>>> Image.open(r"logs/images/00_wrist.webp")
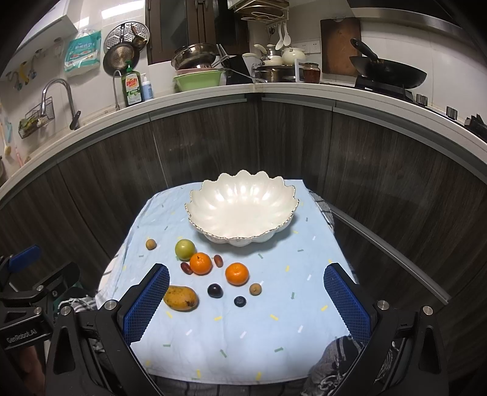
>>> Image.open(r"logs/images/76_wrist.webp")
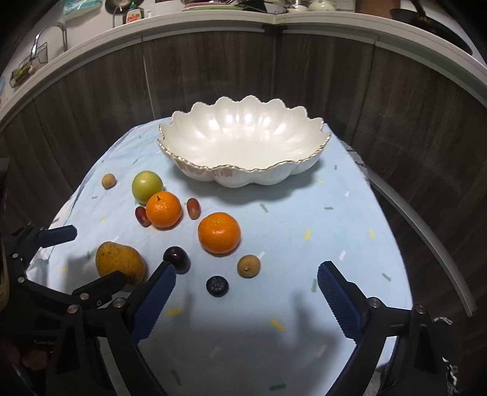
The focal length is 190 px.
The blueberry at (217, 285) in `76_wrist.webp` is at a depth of 16.4 centimeters.
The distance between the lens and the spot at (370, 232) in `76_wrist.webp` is 21.0 centimeters.
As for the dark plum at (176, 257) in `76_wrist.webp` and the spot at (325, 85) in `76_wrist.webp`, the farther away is the spot at (325, 85) in `76_wrist.webp`.
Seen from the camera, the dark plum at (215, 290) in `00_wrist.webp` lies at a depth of 31.7 centimeters.
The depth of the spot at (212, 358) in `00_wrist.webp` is 22.6 centimeters.
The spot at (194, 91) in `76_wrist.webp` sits 49.6 centimeters from the camera.
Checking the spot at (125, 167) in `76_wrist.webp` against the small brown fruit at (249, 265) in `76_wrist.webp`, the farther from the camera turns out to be the spot at (125, 167) in `76_wrist.webp`.
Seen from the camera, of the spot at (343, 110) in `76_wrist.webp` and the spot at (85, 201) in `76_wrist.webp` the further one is the spot at (343, 110) in `76_wrist.webp`.
